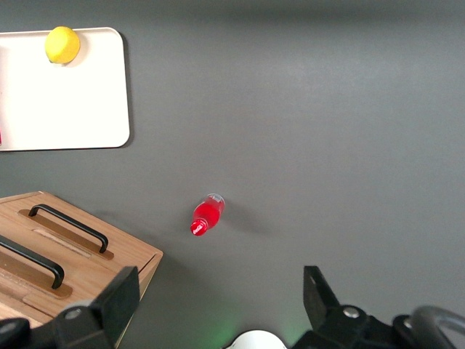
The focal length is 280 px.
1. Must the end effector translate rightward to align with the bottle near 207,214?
nope
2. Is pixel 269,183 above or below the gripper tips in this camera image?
Above.
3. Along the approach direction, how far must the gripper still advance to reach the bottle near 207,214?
Roughly 37.6 centimetres.
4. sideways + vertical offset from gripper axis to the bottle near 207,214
Left 4.7 centimetres and down 7.0 centimetres.
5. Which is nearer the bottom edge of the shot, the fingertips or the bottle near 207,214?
The fingertips.
